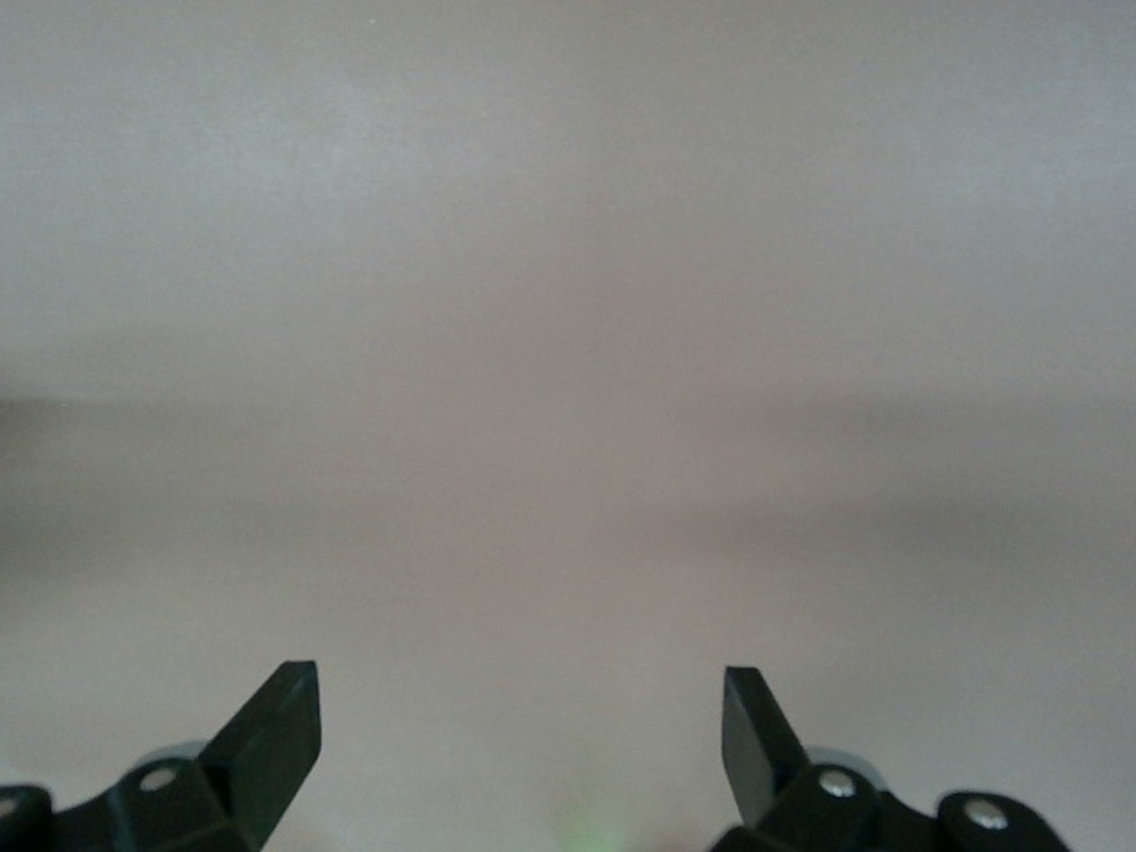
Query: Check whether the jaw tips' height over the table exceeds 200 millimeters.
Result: yes
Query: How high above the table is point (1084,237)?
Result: about 0 millimeters
